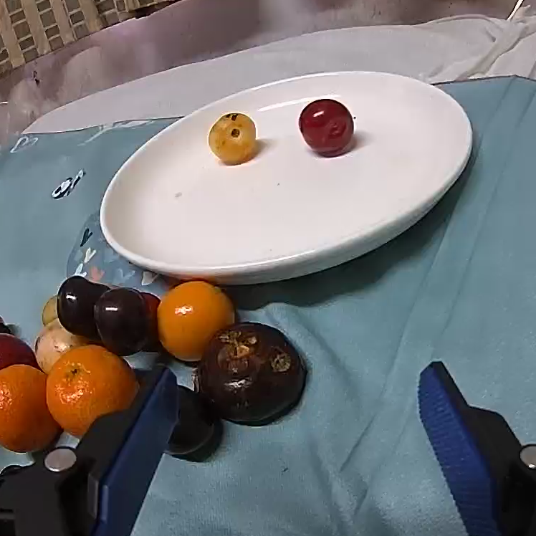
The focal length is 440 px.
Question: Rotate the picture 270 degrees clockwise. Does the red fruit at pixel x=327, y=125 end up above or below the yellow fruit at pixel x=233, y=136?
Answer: Above.

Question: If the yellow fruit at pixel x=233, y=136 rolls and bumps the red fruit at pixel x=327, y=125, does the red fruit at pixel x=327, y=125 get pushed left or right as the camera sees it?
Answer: Right.

